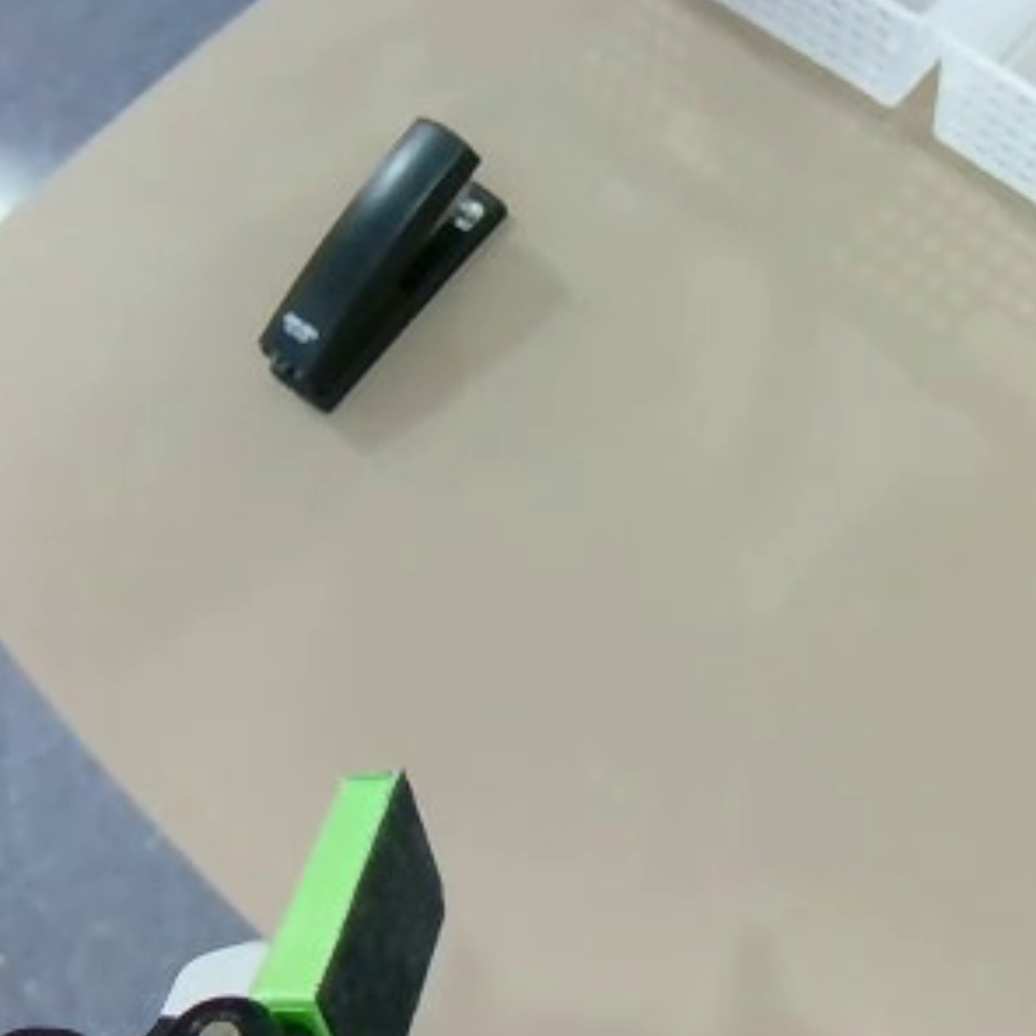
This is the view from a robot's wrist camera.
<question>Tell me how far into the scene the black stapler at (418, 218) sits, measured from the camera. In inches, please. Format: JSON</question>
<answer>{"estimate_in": 19.2}</answer>
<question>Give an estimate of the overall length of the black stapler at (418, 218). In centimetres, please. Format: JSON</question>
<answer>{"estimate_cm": 11.7}</answer>
